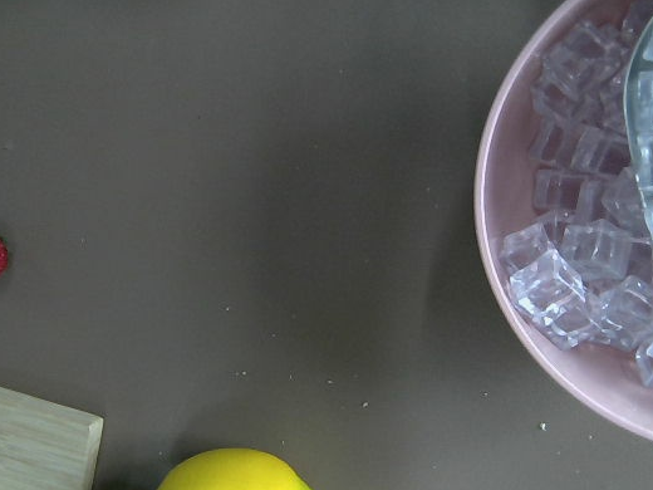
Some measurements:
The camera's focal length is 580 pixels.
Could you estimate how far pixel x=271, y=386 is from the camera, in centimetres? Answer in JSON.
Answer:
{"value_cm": 34.8}
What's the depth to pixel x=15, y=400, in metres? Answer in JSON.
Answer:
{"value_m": 0.353}
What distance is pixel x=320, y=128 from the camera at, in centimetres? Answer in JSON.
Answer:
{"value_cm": 33.6}
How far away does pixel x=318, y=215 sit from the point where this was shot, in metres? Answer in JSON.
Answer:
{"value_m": 0.339}
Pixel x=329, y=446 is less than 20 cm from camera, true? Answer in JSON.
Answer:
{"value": false}
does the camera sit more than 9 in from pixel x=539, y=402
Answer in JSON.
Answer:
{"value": true}
